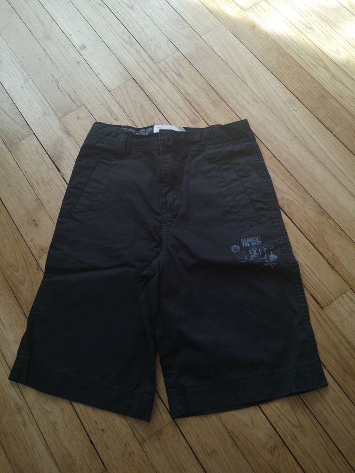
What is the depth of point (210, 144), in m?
0.662
